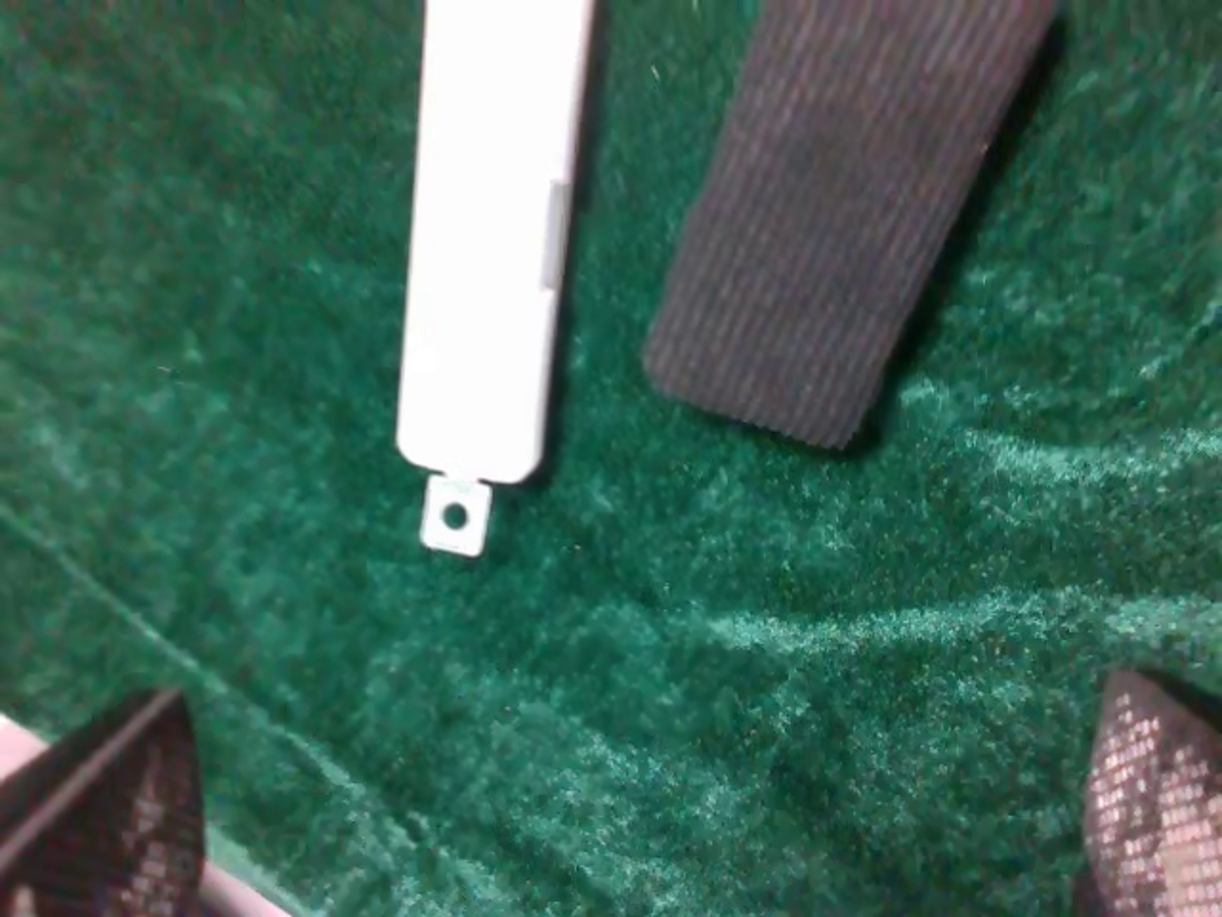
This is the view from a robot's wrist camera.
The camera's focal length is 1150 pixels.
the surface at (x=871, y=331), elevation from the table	2.6 centimeters
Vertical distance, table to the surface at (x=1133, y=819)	18.1 centimeters
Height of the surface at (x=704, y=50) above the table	0.0 centimeters
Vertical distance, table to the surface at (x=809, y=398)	2.5 centimeters
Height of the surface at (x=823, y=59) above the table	3.0 centimeters
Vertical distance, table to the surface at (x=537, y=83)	1.5 centimeters
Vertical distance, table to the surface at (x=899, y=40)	3.0 centimeters
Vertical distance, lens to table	28.3 centimeters
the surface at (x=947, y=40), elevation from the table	2.9 centimeters
